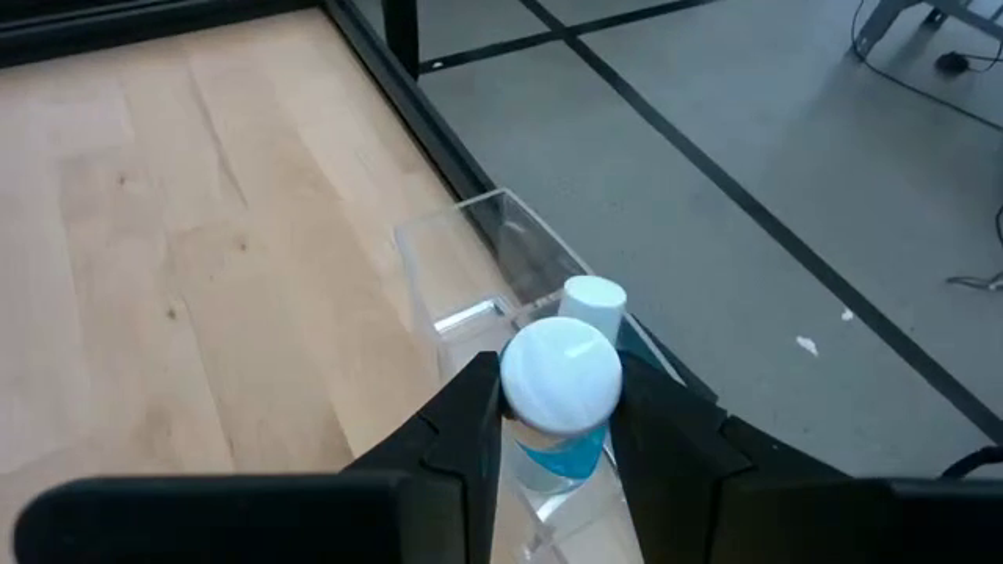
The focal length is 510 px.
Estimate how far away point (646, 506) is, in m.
0.081
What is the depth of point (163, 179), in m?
0.311
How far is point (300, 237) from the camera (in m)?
0.293
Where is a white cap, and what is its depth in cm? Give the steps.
Position in the image: (561, 373)
Edge pixels: (534, 322), (588, 430)
Size in the image = √((588 - 534)² + (430 - 322)²) = 121 px
Actual size ≈ 2.2 cm
Distance from the camera = focal length · actual size / size in the image = 510 · 2.2 / 121 = 9.3 cm
